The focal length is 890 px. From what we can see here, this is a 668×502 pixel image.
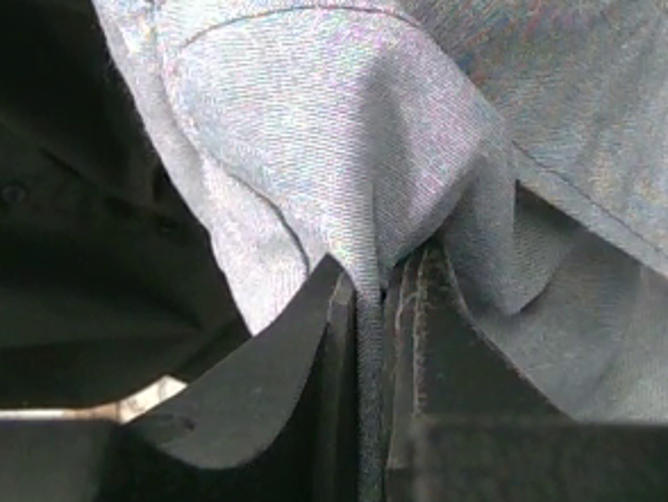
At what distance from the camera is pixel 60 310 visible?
21.04 inches

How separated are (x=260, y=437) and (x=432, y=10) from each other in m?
0.078

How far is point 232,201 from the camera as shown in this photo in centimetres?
14.0

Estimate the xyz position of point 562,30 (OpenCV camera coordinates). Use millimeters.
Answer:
(38, -37, 144)

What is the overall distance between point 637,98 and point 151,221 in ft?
1.476

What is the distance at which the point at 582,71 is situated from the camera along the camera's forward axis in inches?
5.90

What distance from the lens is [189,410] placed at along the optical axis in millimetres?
82

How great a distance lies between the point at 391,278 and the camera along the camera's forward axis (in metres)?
0.123

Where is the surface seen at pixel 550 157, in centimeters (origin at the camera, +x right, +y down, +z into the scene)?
(3.7, -1.6, 14.9)

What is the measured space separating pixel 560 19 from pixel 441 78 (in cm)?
3.4

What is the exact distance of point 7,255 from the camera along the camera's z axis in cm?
52.4

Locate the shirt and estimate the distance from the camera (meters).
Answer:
(600,141), 0.155 meters

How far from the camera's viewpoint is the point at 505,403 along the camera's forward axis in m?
0.081

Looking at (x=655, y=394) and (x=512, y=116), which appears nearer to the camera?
(x=512, y=116)

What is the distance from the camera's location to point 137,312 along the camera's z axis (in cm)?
56.2

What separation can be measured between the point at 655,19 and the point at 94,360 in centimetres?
47.8

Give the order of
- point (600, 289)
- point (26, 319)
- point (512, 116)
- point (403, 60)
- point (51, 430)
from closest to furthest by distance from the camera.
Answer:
point (51, 430) < point (403, 60) < point (512, 116) < point (600, 289) < point (26, 319)

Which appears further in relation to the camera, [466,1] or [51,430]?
[466,1]
